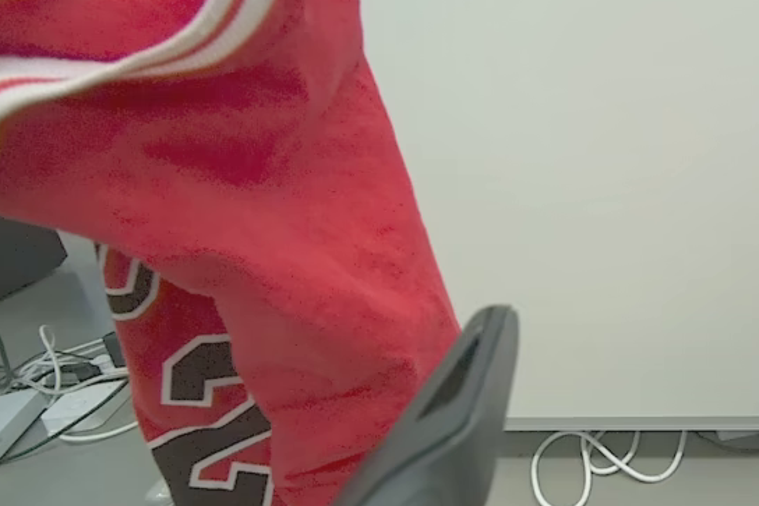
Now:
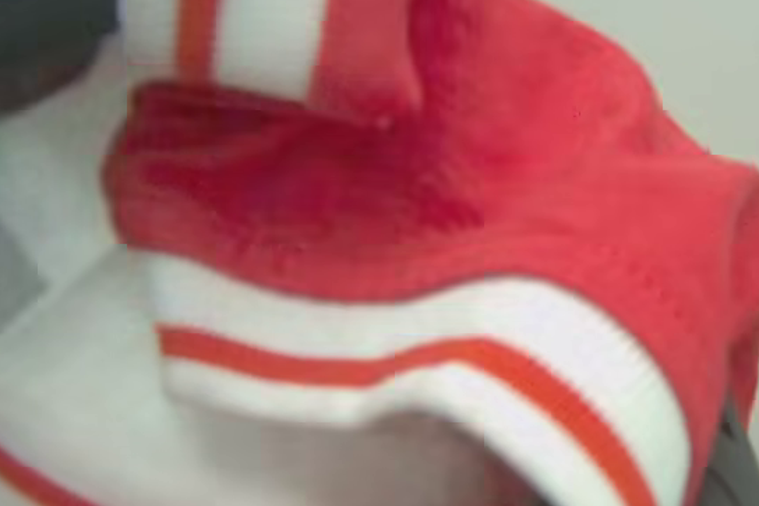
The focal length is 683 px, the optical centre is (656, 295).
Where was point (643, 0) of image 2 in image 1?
out of view
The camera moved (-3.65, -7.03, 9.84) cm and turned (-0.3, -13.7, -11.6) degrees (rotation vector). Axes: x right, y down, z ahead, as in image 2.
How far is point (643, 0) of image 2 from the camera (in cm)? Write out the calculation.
In image 1: out of view, so can't triangulate
Depth by eye ≈ 59.5 cm
